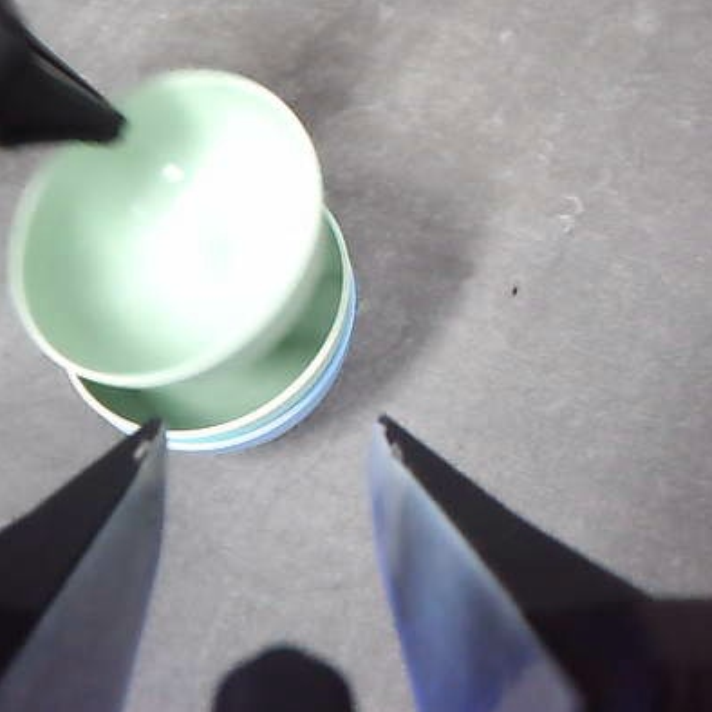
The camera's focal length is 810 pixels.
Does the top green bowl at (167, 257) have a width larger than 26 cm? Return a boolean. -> false
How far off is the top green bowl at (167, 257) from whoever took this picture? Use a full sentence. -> Measured from the camera, the top green bowl at (167, 257) is 36.1 cm away.
